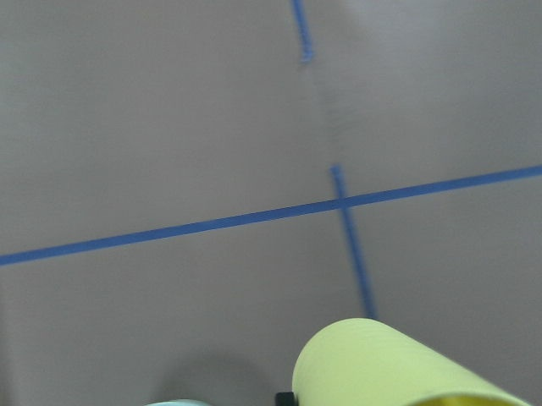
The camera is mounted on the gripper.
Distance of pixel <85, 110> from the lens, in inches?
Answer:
Roughly 16.1 in from the viewpoint.
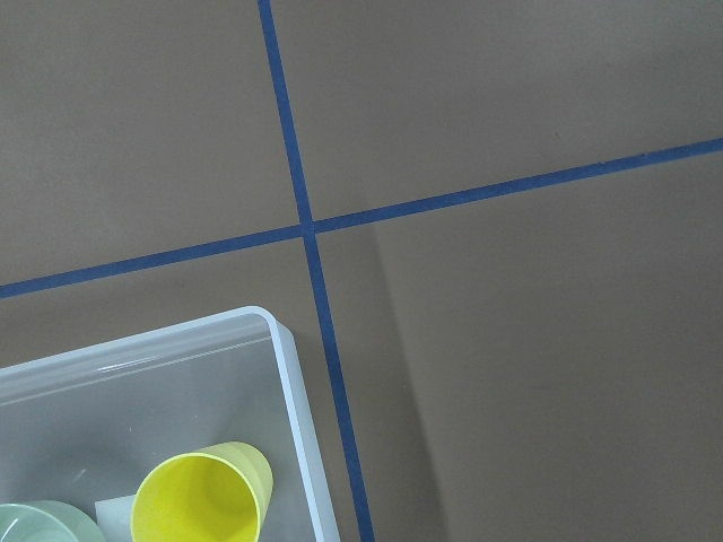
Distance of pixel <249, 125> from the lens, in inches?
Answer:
Roughly 16.5 in from the viewpoint.
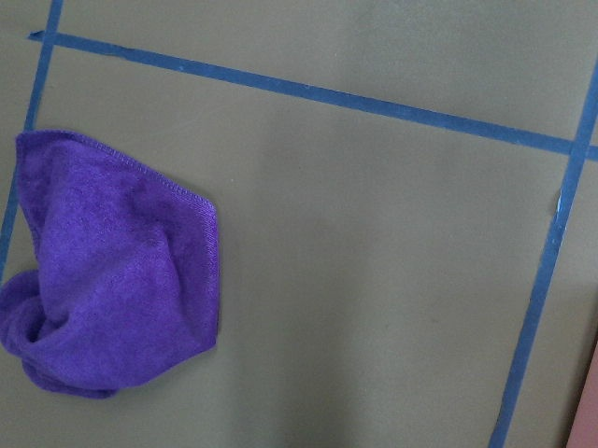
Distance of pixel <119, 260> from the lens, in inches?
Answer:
Roughly 11.9 in from the viewpoint.
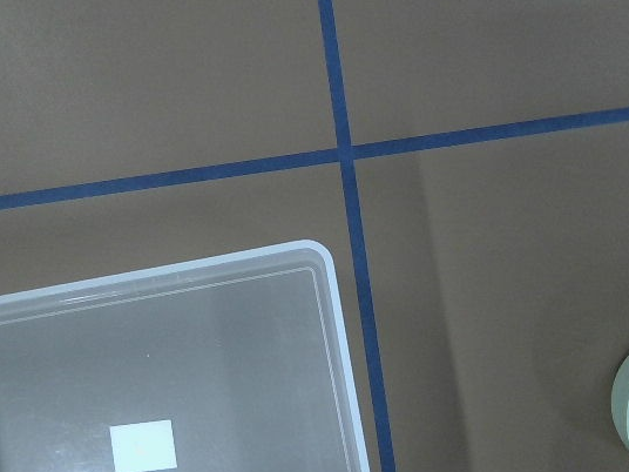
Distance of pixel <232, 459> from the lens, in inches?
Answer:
Roughly 15.2 in from the viewpoint.
